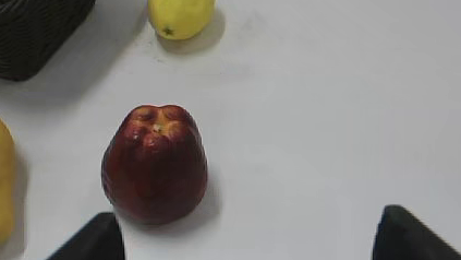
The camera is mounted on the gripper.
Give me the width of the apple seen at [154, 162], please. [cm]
6.7 cm.
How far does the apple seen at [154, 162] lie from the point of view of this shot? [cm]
33.0 cm.
